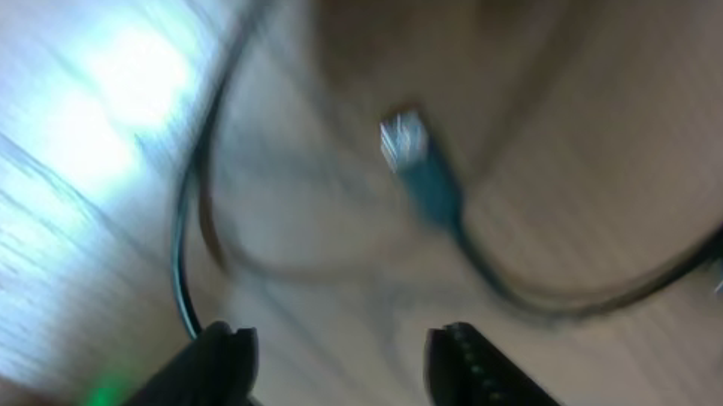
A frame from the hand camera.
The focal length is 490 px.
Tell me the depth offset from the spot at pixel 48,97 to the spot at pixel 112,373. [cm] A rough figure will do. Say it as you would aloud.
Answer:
Six centimetres
